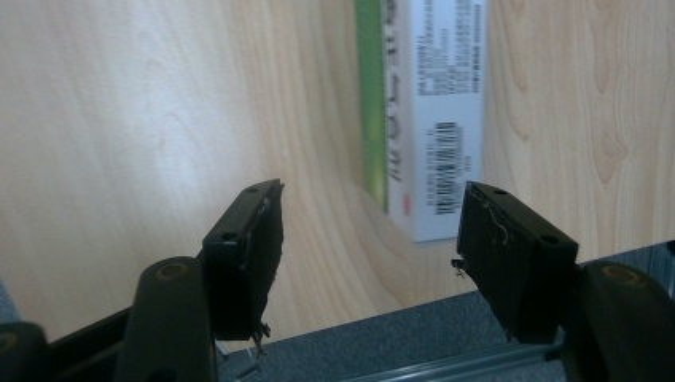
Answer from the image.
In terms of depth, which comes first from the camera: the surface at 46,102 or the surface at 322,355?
surface at 46,102

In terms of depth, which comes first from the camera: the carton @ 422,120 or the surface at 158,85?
carton @ 422,120

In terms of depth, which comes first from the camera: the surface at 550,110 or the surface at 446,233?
surface at 446,233

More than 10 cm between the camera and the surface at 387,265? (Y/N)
Y

